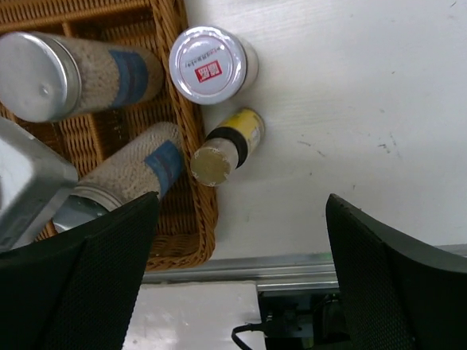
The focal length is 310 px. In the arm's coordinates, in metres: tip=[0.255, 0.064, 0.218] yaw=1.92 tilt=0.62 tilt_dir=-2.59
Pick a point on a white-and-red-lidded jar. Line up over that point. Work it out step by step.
White-and-red-lidded jar: pixel (208, 64)
Spot straight below the gripper: (276, 128)
Error right in the image ≈ -0.047 m
Error up in the image ≈ 0.065 m
Image right, in the arm's axes = (cos(yaw), sin(yaw)) = (cos(1.92), sin(1.92)) = (-0.342, 0.940)
Image up, in the arm's axes = (-sin(yaw), cos(yaw)) = (-0.940, -0.342)
Move = error right × image right + error up × image up = -0.047 × (-0.342, 0.940) + 0.065 × (-0.940, -0.342) = (-0.045, -0.066) m
Target = tip + move = (0.255, 0.064) + (-0.045, -0.066) = (0.210, -0.002) m
Length of the move = √((-0.045)² + (-0.066)²) = 0.080 m
Already lined up (within 0.02 m)? 0.080 ≥ 0.02, so no
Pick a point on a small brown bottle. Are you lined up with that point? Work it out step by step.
Small brown bottle: pixel (226, 148)
Spot straight below the gripper: (276, 128)
Error right in the image ≈ -0.023 m
Error up in the image ≈ 0.009 m, after correcting for the viewing angle (in raw pixels, the point is below the landing spot)
Image right, in the arm's axes = (cos(yaw), sin(yaw)) = (cos(1.92), sin(1.92)) = (-0.342, 0.940)
Image up, in the arm's axes = (-sin(yaw), cos(yaw)) = (-0.940, -0.342)
Move = error right × image right + error up × image up = -0.023 × (-0.342, 0.940) + 0.009 × (-0.940, -0.342) = (-0.001, -0.025) m
Target = tip + move = (0.255, 0.064) + (-0.001, -0.025) = (0.254, 0.039) m
Length of the move = √((-0.001)² + (-0.025)²) = 0.025 m
Lined up (within 0.02 m)? 0.025 ≥ 0.02, so no
